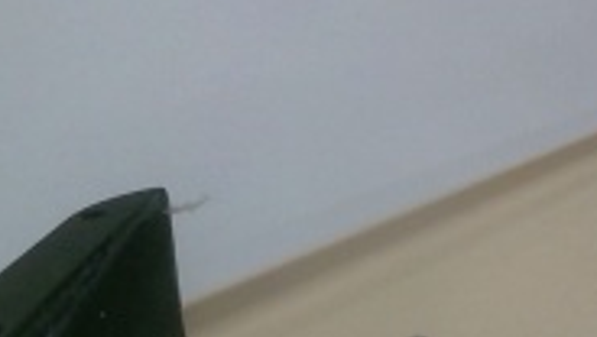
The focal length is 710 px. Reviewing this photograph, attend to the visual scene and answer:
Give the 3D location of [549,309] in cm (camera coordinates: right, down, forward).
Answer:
(8.7, 4.9, 23.4)

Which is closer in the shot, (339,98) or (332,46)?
(339,98)

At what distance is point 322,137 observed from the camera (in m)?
0.292

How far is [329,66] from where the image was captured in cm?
33.8

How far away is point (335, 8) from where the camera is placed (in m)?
0.389

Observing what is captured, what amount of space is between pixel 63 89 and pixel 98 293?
0.225m

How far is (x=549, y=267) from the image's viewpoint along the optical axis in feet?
0.822

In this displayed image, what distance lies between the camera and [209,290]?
0.678 ft

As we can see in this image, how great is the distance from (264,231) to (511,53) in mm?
212

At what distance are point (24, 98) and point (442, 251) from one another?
0.540 ft

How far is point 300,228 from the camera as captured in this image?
24.9cm

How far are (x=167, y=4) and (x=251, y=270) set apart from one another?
18.4 centimetres

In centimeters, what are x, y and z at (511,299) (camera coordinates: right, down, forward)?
(7.3, 4.5, 23.5)

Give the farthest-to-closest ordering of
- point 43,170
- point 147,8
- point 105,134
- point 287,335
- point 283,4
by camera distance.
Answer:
point 283,4, point 147,8, point 105,134, point 43,170, point 287,335

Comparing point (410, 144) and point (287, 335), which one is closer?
point (287, 335)

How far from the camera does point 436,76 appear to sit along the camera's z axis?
0.350m

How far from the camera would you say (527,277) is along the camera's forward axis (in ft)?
0.802

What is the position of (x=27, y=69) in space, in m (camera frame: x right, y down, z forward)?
(-0.104, -0.039, 0.293)

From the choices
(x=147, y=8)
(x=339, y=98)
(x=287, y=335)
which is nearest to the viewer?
(x=287, y=335)

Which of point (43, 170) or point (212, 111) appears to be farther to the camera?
point (212, 111)

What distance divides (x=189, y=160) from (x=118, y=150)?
0.082 ft

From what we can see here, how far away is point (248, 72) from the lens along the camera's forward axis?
32.0 cm

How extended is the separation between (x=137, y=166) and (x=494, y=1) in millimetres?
277
